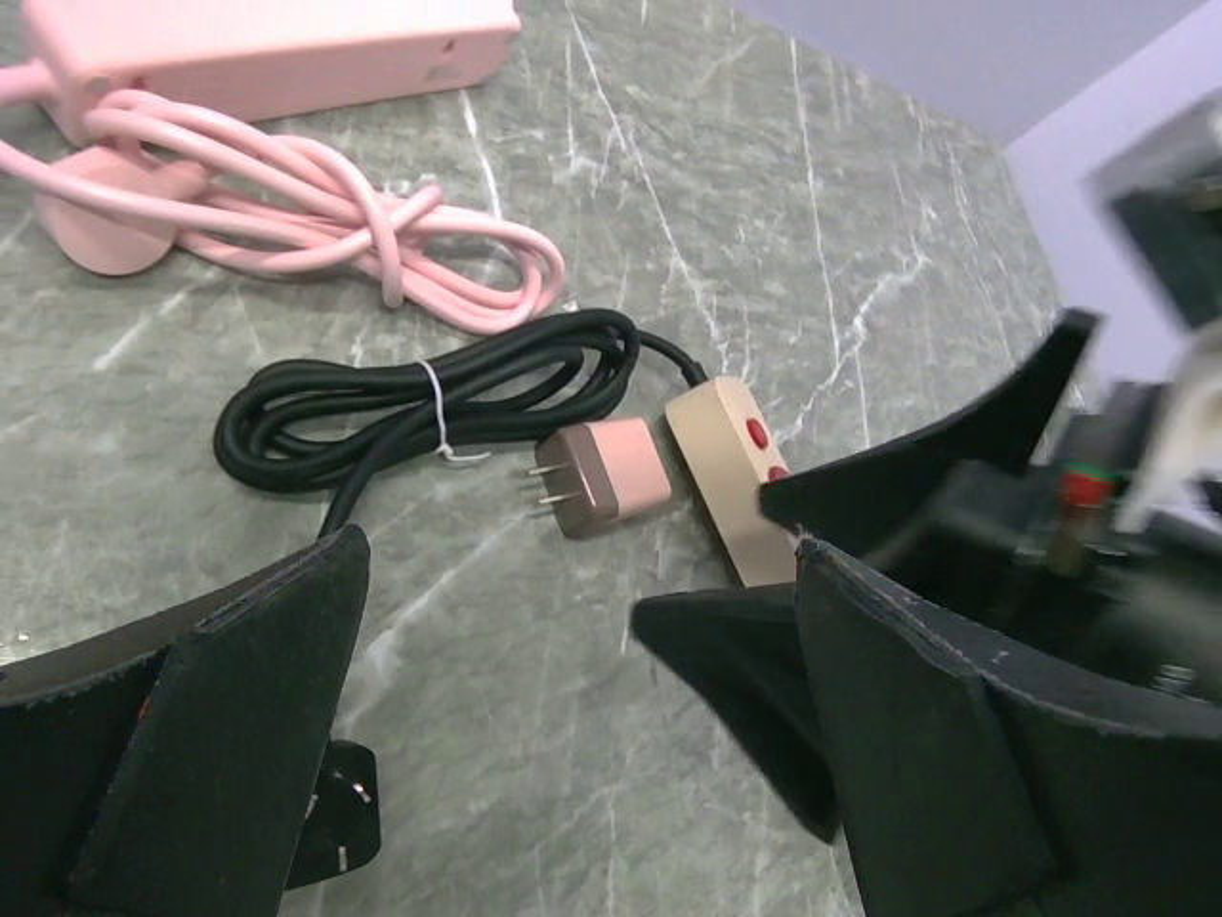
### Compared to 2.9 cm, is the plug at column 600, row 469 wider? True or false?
True.

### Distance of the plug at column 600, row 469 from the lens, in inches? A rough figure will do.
It's about 12 in away.

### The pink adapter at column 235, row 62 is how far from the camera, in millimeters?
258 mm from the camera.

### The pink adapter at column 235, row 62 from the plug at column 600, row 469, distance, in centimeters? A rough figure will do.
It comes to 20 cm.

